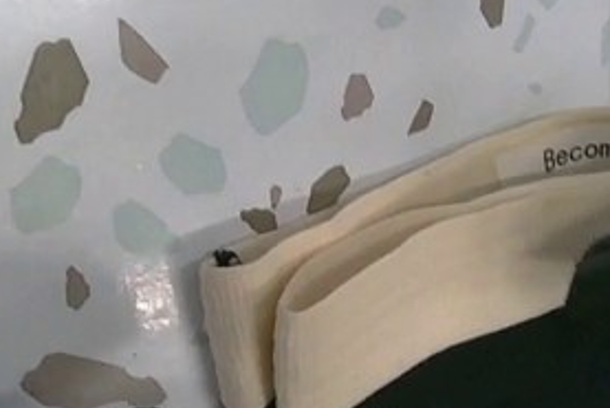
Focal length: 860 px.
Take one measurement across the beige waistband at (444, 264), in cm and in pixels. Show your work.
Actual size ≈ 4.5 cm
Endpoints: (401, 177), (479, 335)
Size in the image = √((479 − 401)² + (335 − 177)²) = 176 px
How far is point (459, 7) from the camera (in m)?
0.213
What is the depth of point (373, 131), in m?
0.206
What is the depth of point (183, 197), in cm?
18.2
